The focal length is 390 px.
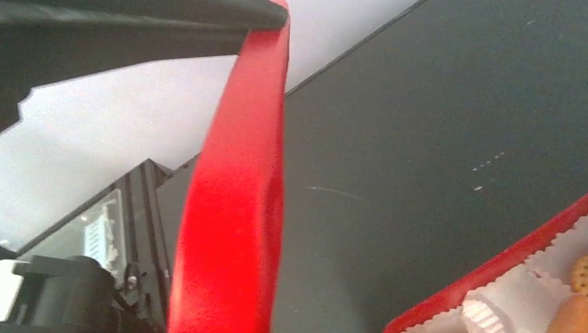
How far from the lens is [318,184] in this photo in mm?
418

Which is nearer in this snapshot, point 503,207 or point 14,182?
point 503,207

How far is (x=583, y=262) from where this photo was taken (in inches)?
10.21

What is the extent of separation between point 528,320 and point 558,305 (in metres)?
0.019

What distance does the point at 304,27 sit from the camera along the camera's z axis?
57.0 cm

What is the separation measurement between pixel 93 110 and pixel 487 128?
49.0cm

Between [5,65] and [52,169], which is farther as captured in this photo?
[52,169]

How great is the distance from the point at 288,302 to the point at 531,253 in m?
0.194

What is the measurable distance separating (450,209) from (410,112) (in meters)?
0.129

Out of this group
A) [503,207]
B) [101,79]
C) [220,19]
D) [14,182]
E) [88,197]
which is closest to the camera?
[220,19]

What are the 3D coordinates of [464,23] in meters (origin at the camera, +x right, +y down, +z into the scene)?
(0.204, -0.171, 0.474)

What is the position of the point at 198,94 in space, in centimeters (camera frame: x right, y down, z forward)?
(-14.3, -10.7, 57.0)

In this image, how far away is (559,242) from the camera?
0.860ft

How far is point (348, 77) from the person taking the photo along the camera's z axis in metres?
0.510

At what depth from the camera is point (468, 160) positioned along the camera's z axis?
1.177 ft

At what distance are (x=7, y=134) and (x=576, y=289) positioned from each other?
635 millimetres

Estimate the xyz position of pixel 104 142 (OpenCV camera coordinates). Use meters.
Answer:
(-0.285, -0.037, 0.559)

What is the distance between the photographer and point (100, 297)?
0.296m

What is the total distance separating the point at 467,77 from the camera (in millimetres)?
420

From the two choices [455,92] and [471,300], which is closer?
[471,300]

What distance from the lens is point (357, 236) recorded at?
0.360 metres

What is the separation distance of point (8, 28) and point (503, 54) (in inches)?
17.73

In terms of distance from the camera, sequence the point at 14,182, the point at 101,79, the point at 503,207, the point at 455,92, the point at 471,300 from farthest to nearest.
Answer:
the point at 14,182 > the point at 101,79 > the point at 455,92 > the point at 503,207 > the point at 471,300
